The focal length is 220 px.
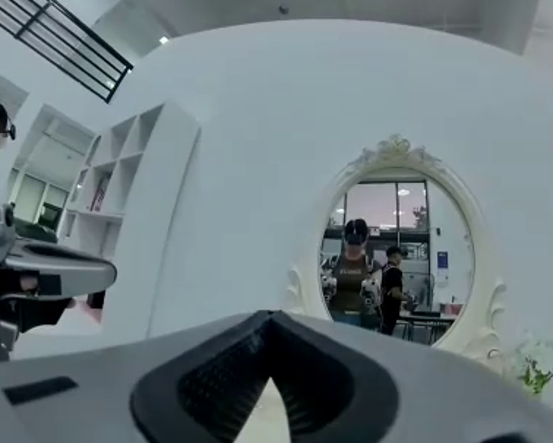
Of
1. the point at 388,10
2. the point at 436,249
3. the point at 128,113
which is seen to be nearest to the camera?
the point at 436,249

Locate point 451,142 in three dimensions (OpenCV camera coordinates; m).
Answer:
(0.599, -0.257, 0.608)

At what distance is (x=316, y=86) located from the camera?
35.94 inches

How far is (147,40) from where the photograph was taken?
10.179 ft

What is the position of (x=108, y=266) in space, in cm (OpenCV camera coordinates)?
(-16.1, 4.7, 18.1)

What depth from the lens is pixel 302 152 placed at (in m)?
0.85

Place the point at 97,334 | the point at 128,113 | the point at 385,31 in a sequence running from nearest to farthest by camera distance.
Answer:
the point at 97,334
the point at 385,31
the point at 128,113

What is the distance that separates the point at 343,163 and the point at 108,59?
3893 millimetres

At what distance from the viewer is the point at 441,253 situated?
0.56 metres

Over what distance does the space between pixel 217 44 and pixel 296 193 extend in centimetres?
169.0

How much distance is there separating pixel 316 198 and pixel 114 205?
105.6 cm

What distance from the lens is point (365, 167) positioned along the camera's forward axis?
66.7 cm

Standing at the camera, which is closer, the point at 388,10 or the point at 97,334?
the point at 97,334

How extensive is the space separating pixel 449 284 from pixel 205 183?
41.16 inches

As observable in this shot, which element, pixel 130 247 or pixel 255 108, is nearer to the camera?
pixel 130 247

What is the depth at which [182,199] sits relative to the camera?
3.532 feet

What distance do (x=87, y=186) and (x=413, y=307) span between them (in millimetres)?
1863

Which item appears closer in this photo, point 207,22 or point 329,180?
point 329,180

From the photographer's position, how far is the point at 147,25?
2.97m

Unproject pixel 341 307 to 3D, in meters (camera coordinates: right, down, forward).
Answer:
(0.196, 0.262, 0.636)

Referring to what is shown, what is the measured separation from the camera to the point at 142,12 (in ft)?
8.78

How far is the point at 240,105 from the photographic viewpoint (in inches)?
43.21

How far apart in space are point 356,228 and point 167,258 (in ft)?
2.84
